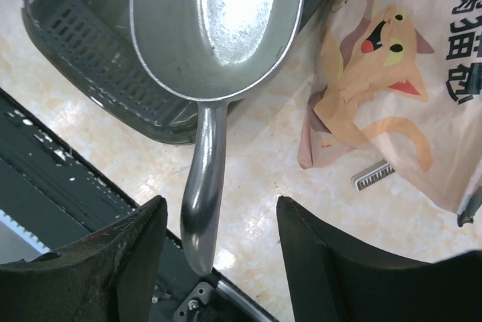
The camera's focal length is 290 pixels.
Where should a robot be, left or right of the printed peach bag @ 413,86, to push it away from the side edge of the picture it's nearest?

Right

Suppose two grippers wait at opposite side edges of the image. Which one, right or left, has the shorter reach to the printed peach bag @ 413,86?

Right

